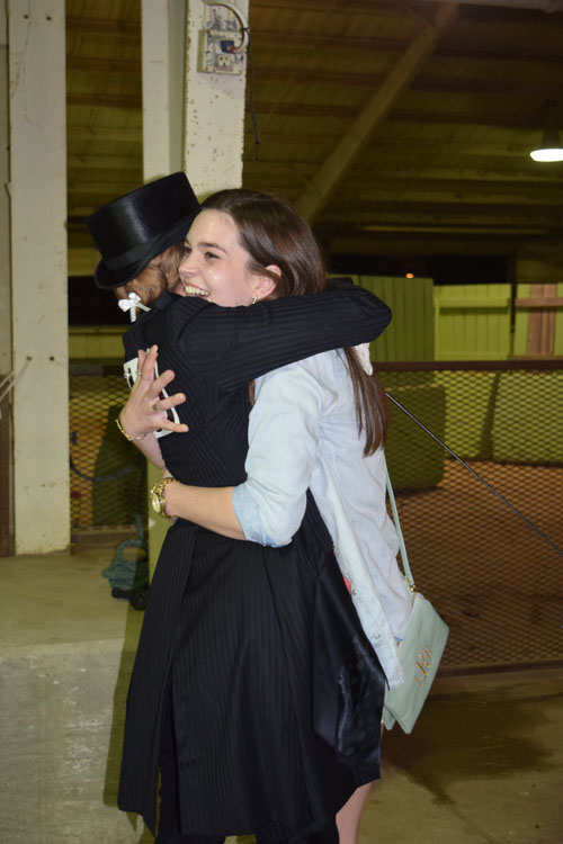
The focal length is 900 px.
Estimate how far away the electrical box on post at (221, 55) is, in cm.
266.0
